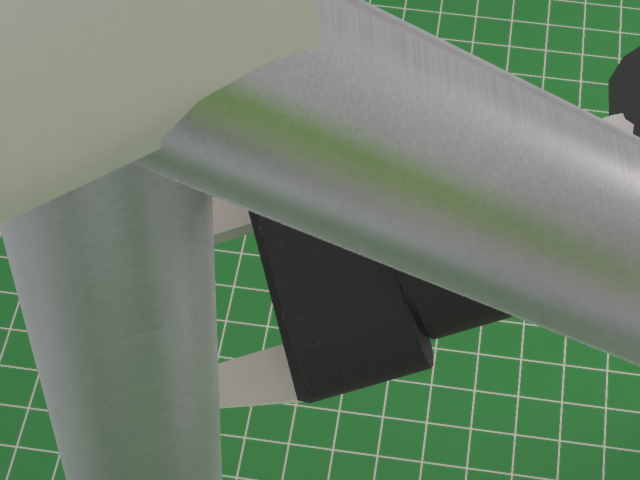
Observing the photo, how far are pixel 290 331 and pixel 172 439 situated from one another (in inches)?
6.09

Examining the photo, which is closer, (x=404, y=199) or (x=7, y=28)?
(x=7, y=28)

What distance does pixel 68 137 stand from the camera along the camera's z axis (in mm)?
235

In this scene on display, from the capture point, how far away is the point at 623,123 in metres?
0.51

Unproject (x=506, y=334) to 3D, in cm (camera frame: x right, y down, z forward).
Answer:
(13.1, 6.7, 101.2)

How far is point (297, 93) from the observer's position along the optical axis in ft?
0.83

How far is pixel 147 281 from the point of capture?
0.30 meters

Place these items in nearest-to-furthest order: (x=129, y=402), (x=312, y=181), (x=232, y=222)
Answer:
(x=312, y=181)
(x=129, y=402)
(x=232, y=222)

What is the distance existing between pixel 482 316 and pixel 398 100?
264 mm

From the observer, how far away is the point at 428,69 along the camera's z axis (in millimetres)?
269

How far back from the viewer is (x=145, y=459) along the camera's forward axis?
0.37 meters

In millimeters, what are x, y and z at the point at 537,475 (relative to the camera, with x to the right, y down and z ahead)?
(143, 155, 947)

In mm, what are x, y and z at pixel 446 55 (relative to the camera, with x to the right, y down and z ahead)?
(24, -35, 275)

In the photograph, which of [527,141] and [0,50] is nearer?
[0,50]

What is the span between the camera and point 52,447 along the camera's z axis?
95.8cm

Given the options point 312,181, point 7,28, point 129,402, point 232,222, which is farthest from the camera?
point 232,222

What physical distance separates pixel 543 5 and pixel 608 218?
948 millimetres

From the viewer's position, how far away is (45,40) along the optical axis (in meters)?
0.23

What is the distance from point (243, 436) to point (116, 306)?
671 millimetres

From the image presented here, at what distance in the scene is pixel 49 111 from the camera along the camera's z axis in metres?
0.23

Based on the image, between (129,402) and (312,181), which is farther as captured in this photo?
(129,402)

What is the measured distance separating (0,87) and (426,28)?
38.77 inches
